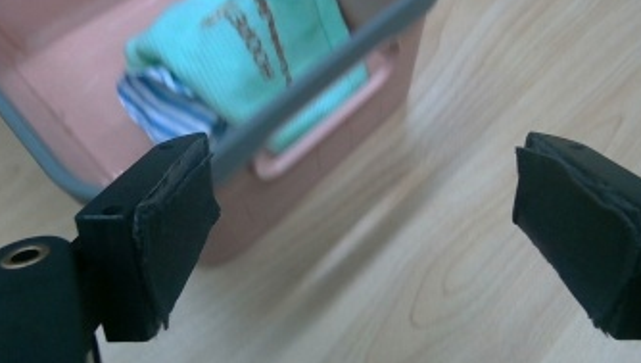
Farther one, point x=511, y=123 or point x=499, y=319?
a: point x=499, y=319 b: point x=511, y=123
b
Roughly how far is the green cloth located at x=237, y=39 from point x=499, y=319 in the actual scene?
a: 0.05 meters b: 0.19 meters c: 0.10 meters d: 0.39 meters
b
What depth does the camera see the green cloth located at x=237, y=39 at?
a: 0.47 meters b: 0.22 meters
b
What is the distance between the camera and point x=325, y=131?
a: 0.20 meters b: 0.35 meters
a
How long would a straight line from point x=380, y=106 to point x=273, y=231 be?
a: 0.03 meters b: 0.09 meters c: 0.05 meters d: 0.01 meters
b
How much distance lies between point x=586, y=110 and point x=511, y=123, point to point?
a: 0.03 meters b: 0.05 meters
b
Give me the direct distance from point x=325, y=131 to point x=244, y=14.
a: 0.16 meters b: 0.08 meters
b
